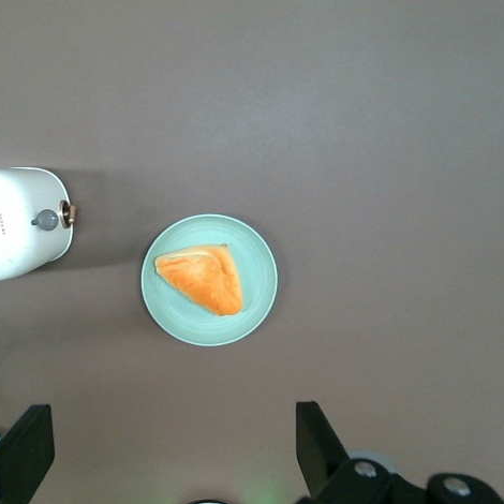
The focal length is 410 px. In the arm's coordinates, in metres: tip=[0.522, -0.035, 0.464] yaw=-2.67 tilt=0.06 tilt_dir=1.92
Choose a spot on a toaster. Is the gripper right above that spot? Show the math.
Toaster: at (14, 225)
Going straight down, the gripper lands at: (201, 234)
Error right in the image ≈ -0.201 m
Error up in the image ≈ 0.035 m
Image right, in the arm's axes = (cos(yaw), sin(yaw)) = (cos(-2.67), sin(-2.67)) = (-0.891, -0.454)
Image up, in the arm's axes = (-sin(yaw), cos(yaw)) = (0.454, -0.891)
Move = error right · image right + error up · image up = -0.201 · (-0.891, -0.454) + 0.035 · (0.454, -0.891) = (0.195, 0.060) m
Goal = tip + move = (0.522, -0.035) + (0.195, 0.060) = (0.717, 0.025) m
Length of the move = √(0.195² + 0.060²) = 0.204 m
Lined up (within 0.02 m)? 0.204 ≥ 0.02, so no
